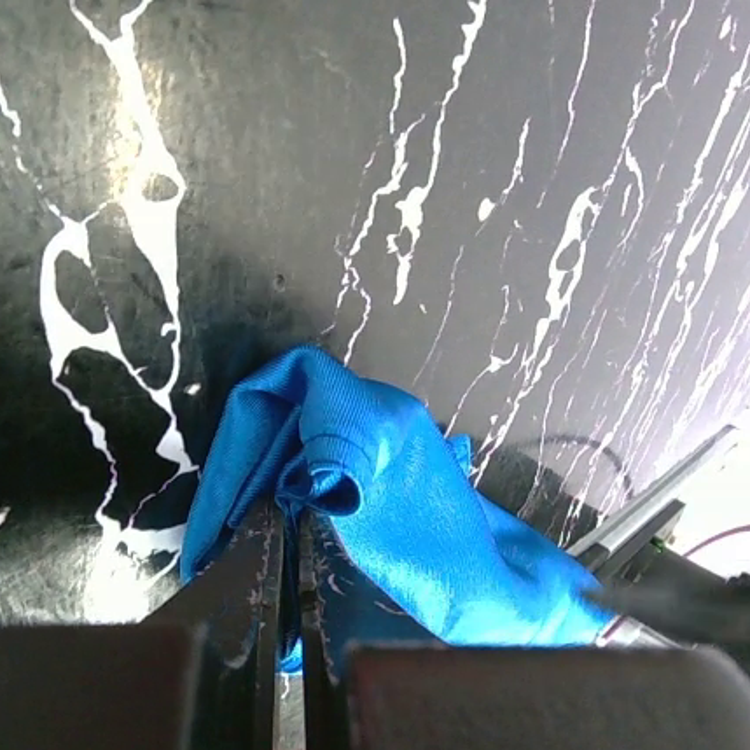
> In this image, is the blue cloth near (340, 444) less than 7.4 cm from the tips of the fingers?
yes
